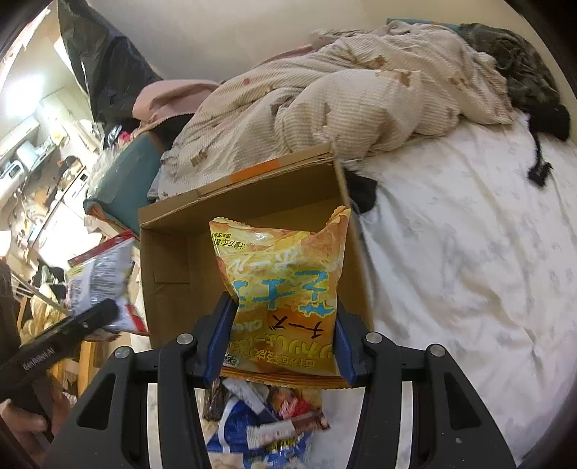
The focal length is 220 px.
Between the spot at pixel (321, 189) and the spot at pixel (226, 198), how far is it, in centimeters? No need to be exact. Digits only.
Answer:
11
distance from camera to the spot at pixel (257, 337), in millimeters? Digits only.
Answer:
98
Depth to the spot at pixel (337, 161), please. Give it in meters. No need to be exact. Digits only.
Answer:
0.20
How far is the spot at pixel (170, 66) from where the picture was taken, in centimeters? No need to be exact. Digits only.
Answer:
107
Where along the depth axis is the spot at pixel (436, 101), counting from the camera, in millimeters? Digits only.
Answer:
285
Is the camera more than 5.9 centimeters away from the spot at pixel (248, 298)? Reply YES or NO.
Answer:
YES.
